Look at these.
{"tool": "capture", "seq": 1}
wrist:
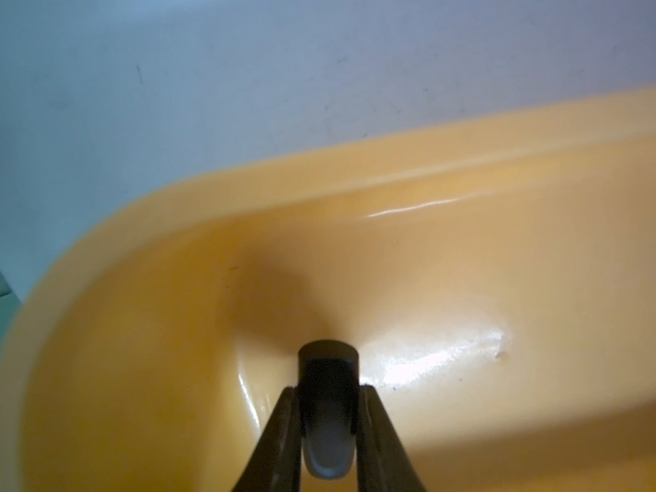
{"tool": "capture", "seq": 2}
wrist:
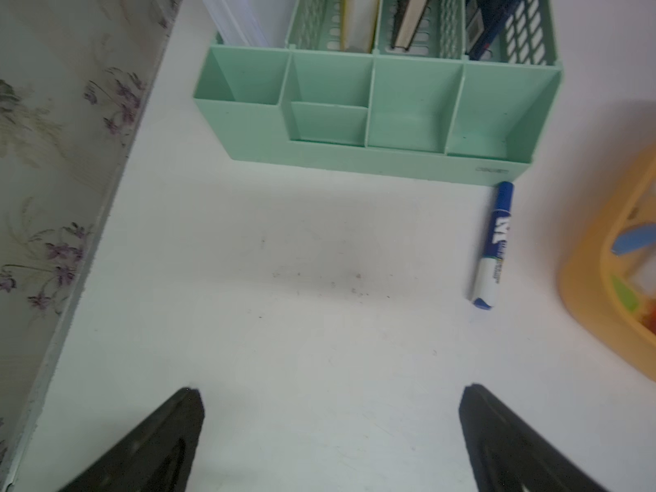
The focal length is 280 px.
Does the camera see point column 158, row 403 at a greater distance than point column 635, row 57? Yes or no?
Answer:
no
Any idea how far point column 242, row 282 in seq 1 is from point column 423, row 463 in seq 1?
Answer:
10.9 centimetres
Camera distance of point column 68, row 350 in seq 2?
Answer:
29.1 centimetres
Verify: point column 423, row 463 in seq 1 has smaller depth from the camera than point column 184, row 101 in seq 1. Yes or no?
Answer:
no
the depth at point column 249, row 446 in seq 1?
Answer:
11.8 centimetres
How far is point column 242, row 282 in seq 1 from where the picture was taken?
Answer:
10.6 centimetres
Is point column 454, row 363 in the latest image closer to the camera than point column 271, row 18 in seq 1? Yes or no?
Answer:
no
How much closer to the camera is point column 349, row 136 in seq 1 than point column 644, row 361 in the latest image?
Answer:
12.2 centimetres
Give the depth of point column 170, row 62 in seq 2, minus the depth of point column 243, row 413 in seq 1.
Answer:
26.0 centimetres
